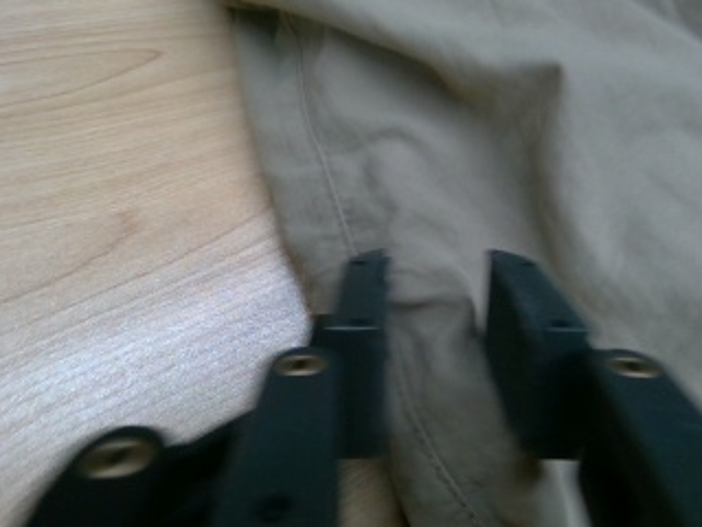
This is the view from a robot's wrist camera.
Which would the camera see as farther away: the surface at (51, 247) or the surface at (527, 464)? The surface at (51, 247)
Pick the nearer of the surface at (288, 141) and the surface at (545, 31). The surface at (288, 141)
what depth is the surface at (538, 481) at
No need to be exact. 85 millimetres
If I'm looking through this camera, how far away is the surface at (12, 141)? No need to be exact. 143 millimetres
